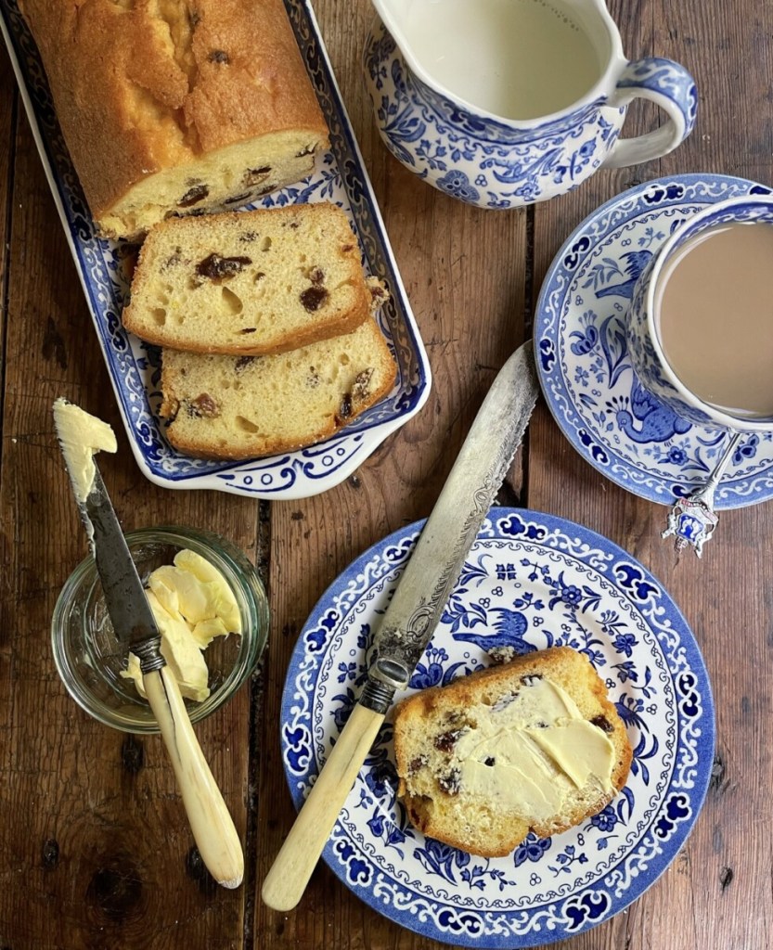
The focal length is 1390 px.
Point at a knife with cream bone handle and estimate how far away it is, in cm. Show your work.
Position in the image: (410, 615)
Edge pixels: (276, 907), (532, 349)
Apparent span = √((532 − 276)² + (907 − 349)²) = 614 px
Real span ≈ 25.3 cm
Distance = focal length × real span ÷ apparent span = 1390 × 25.3 ÷ 614 = 57.3 cm
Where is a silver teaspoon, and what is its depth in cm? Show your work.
Position in the image: (699, 507)
Edge pixels: (677, 553), (739, 432)
Apparent span = √((739 − 677)² + (553 − 432)²) = 136 px
Real span ≈ 5.6 cm
Distance = focal length × real span ÷ apparent span = 1390 × 5.6 ÷ 136 = 57.2 cm
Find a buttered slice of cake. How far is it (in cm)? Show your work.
Position in the image: (510, 751)
Edge pixels: (398, 789), (619, 717)
Apparent span = √((619 − 398)² + (789 − 717)²) = 232 px
Real span ≈ 9.4 cm
Distance = focal length × real span ÷ apparent span = 1390 × 9.4 ÷ 232 = 56.3 cm
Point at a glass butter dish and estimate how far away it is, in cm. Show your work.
Position in the image: (109, 658)
Edge pixels: (59, 674), (259, 582)
Apparent span = √((259 − 59)² + (674 − 582)²) = 220 px
Real span ≈ 8.9 cm
Distance = focal length × real span ÷ apparent span = 1390 × 8.9 ÷ 220 = 56.2 cm
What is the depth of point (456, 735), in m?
0.56
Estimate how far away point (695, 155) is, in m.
0.60
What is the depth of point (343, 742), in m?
0.56
